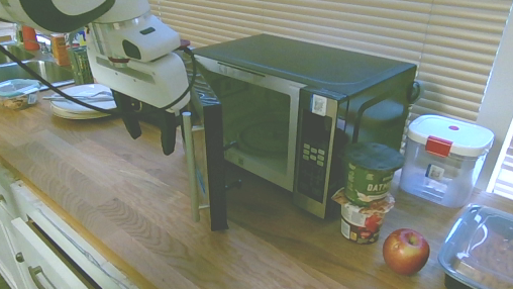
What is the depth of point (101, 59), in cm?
61.6
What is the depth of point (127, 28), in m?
0.524
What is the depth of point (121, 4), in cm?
50.7
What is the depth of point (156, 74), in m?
0.529
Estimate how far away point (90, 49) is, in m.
0.616
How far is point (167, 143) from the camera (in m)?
0.638
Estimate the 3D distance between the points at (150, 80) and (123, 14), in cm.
9.1
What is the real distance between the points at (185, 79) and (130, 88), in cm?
10.1
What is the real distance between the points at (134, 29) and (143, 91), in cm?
9.0
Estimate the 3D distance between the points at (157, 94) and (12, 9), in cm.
19.3
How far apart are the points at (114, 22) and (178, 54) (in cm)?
8.9
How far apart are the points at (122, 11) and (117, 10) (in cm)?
0.6
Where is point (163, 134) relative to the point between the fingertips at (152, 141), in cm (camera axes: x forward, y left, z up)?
-5.5, -3.0, 0.7
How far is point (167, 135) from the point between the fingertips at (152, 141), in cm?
6.5
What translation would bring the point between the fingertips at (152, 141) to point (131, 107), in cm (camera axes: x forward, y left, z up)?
-1.1, 3.3, 5.7
